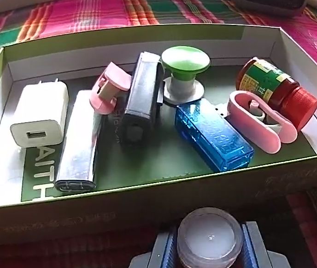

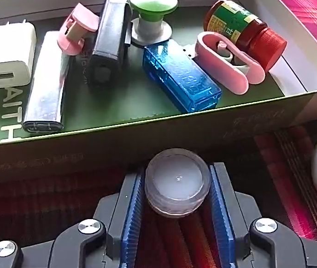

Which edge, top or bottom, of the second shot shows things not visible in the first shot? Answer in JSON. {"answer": "bottom"}
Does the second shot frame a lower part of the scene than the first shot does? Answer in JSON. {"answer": "yes"}
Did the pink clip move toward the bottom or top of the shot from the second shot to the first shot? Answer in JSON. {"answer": "bottom"}
